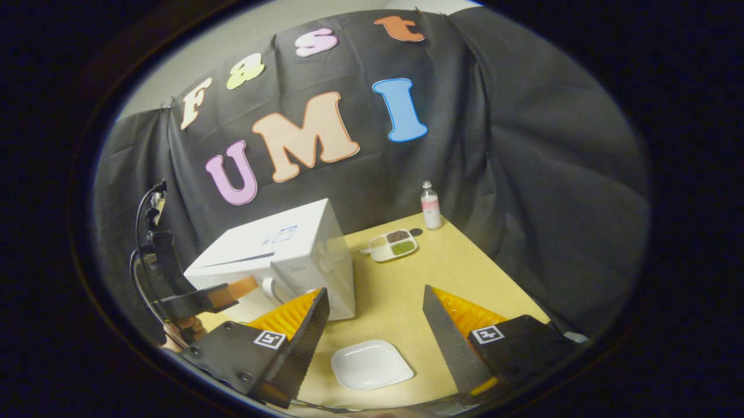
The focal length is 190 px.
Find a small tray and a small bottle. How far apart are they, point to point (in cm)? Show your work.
Small tray: at (393, 244), depth ~ 61.5 cm
Small bottle: at (430, 199), depth ~ 60.1 cm
Difference in the image plane ~ 21.2 cm
Depth difference = 61.5 - 60.1 = 1.4 cm
Distance = sqrt(difference in the image plane**2 + depth difference**2) = sqrt(21.2**2 + 1.4**2) = 21.2 cm
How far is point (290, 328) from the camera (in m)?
0.078
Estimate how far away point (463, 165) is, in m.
0.725
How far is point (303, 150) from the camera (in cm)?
63.2
